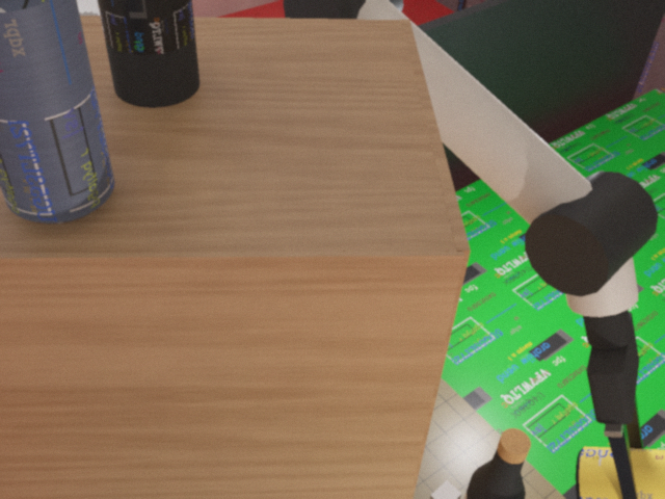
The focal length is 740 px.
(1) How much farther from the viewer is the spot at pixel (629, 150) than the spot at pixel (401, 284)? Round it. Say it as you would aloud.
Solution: one hundred eight centimetres
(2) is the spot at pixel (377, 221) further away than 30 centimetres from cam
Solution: yes
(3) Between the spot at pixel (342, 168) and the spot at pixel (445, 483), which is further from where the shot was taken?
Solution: the spot at pixel (445, 483)
